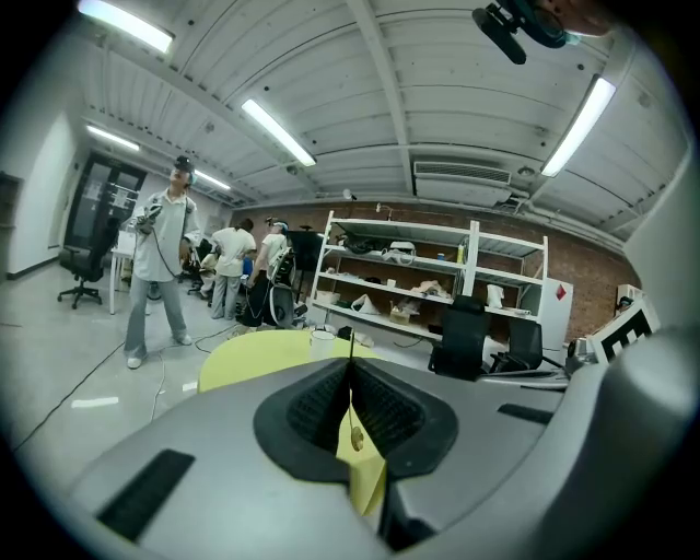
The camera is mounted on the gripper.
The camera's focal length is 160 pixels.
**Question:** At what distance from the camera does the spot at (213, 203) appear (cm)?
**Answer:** 491.0 centimeters

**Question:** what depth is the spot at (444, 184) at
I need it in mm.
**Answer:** 2165 millimeters

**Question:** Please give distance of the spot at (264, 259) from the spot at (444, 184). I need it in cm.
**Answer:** 279.4 centimeters

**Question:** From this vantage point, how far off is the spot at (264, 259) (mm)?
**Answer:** 1848 millimeters

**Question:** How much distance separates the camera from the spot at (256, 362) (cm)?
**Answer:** 42.9 centimeters

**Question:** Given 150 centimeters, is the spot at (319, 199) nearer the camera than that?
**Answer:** no

